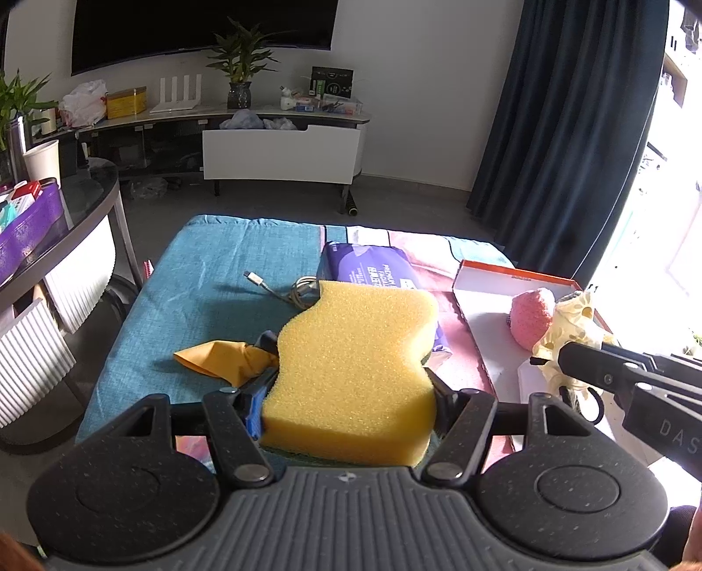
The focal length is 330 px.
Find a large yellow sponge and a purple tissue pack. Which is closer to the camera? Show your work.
Large yellow sponge: pixel (352, 395), depth ≈ 11.5 cm
Purple tissue pack: pixel (384, 266), depth ≈ 33.2 cm
Depths: 11.5 < 33.2
Closer to the camera: large yellow sponge
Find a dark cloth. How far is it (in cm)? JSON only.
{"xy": [566, 141], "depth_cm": 94.7}
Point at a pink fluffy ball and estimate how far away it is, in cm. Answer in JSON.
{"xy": [532, 308], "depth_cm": 34.8}
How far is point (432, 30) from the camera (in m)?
1.16
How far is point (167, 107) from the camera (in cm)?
114.8
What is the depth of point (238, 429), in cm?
7.5
